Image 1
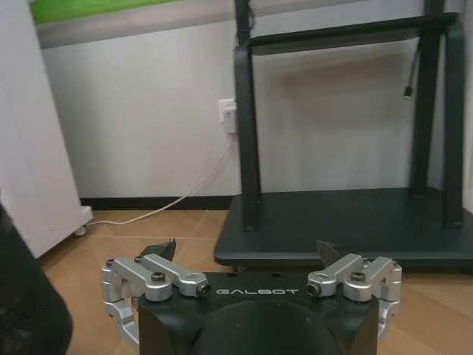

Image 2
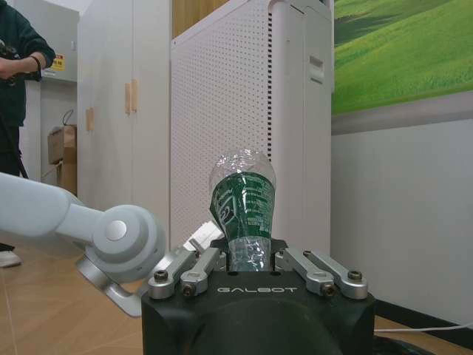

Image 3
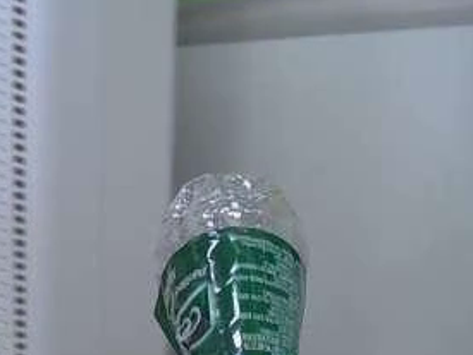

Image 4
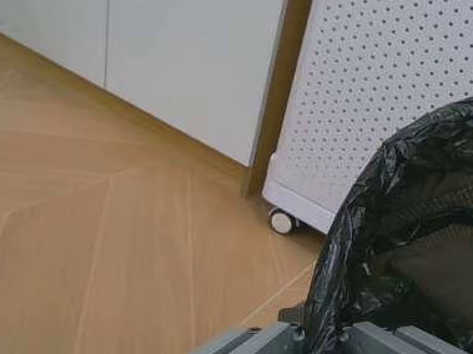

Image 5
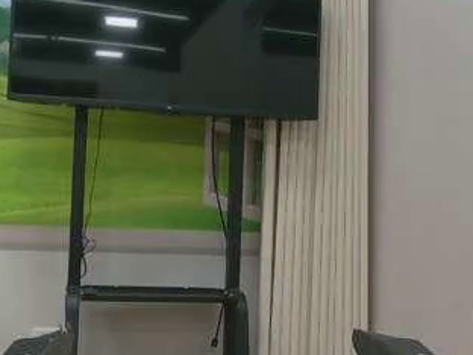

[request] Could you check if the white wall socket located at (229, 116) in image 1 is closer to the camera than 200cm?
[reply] yes
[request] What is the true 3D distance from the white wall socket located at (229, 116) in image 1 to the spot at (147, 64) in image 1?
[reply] Best guess: 35.7cm.
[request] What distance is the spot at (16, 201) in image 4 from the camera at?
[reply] Approximately 82.5cm.
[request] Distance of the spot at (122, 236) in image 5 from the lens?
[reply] Roughly 197.2cm from the viewpoint.
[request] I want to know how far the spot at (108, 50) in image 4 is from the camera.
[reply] I'd say 104.4cm.
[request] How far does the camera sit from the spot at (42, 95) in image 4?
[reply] The spot at (42, 95) in image 4 sits about 116.4cm away.
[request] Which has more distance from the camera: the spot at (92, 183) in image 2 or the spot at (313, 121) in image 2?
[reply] It would be the spot at (92, 183) in image 2.
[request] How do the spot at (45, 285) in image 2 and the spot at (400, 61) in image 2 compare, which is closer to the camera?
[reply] The spot at (400, 61) in image 2 sits closer.
